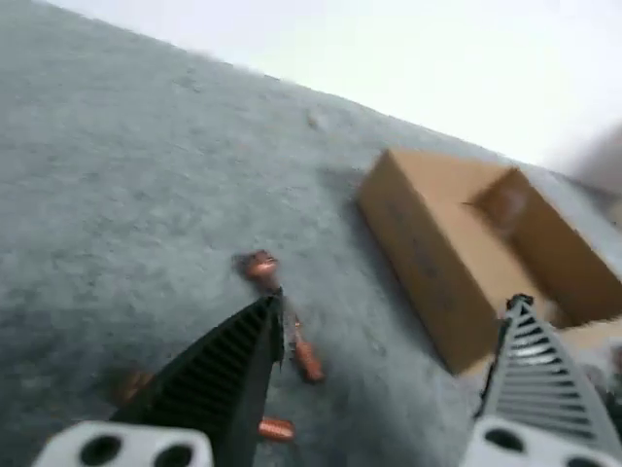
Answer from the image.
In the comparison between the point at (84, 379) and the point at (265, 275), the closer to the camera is the point at (84, 379).
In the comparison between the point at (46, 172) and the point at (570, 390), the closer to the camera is the point at (570, 390).
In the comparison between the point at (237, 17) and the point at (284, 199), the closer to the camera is the point at (284, 199).
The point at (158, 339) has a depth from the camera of 21cm.
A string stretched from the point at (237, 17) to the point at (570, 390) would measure 44cm.
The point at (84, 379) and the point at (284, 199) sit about 18cm from each other.
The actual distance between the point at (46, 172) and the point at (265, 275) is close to 14cm.
